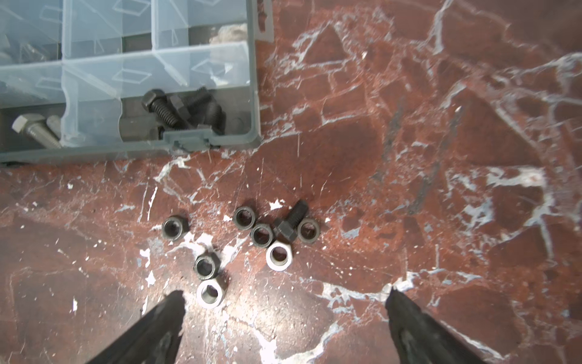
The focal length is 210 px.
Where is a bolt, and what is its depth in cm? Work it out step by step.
Pixel: (285, 226)
Edge pixels: (280, 234), (308, 206)
Size in pixels = sqrt((308 - 280)^2 + (234 - 206)^2) = 40 px
Physical size ≈ 3.5 cm
Depth = focal length * physical size / size in pixels = 210 * 3.5 / 40 = 18.4 cm
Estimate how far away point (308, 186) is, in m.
0.201
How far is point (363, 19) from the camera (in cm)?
20.8
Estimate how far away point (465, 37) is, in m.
0.201
